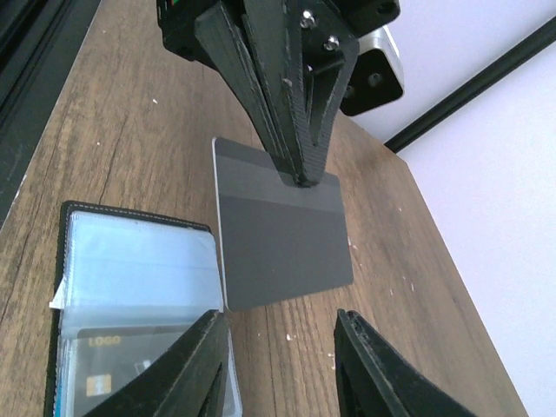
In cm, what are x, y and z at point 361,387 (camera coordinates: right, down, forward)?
(1.8, 3.8, 7.1)

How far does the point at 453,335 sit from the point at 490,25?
0.588 metres

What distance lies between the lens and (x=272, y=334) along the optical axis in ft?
0.858

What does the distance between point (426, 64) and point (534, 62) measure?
209 millimetres

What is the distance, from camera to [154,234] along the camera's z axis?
0.223 metres

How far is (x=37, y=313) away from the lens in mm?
166

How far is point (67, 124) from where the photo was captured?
236 millimetres

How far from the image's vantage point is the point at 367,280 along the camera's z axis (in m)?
0.404

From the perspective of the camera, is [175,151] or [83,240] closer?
[83,240]

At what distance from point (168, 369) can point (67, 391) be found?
127 millimetres

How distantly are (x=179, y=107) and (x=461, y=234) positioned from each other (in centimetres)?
60.8

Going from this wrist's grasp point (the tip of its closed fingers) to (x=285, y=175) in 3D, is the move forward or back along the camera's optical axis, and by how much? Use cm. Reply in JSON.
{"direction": "forward", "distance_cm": 3.7}

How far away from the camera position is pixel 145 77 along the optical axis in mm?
323

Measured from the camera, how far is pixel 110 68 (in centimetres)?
29.7

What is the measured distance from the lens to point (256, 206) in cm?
11.4

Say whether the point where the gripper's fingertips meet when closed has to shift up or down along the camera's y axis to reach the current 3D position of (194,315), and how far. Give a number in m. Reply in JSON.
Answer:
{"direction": "down", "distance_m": 0.033}

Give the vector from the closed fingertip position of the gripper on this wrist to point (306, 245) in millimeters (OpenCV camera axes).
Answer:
(10, -20, 38)

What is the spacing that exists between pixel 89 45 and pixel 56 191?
0.162 m

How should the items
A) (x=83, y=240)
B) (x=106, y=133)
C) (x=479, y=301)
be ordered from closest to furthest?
(x=83, y=240), (x=106, y=133), (x=479, y=301)

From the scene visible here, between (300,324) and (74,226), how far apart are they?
0.615ft

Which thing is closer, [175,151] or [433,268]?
[175,151]

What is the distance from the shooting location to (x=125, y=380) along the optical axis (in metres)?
0.167

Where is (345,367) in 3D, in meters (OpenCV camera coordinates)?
(0.018, 0.040, 0.085)

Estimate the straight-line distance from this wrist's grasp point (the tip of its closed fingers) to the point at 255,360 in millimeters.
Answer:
161

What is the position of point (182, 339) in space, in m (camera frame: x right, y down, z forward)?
(-0.020, 0.028, 0.073)

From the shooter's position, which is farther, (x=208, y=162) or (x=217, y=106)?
(x=217, y=106)

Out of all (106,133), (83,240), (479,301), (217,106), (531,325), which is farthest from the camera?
(479,301)
